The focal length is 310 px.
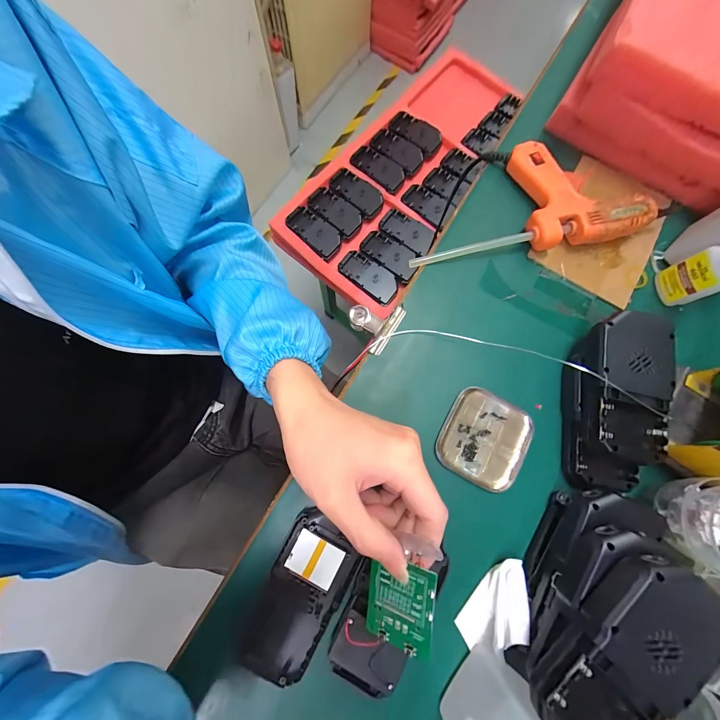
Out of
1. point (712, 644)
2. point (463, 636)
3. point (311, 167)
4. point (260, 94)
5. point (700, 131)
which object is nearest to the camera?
point (712, 644)

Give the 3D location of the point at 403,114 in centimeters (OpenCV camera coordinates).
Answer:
(9.4, -53.5, 66.7)

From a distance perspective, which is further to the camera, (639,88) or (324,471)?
(639,88)

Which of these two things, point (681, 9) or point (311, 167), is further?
point (311, 167)

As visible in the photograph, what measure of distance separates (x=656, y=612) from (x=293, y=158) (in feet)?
4.603

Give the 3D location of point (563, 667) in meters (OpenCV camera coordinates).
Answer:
(0.113, 0.171, 0.170)

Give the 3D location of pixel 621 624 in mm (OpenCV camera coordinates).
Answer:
(143, 144, 167)

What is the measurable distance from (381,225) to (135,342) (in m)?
0.469

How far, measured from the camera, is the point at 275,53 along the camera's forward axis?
0.922 metres

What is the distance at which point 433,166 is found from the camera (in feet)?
2.065

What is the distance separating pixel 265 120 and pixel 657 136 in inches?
43.25

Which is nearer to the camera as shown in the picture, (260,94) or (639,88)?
(639,88)

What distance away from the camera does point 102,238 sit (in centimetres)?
23.5

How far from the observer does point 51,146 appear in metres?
0.181

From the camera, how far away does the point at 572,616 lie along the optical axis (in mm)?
185

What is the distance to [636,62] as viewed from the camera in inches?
9.25

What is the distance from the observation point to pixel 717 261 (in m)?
0.248

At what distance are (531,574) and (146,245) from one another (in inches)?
15.69

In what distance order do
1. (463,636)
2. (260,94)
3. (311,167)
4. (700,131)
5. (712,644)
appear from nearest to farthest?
(712,644) → (463,636) → (700,131) → (260,94) → (311,167)

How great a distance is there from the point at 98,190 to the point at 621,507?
0.420 meters

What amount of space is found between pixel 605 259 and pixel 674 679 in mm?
307

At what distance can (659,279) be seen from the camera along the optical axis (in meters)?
0.290

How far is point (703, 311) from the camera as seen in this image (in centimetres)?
29.5
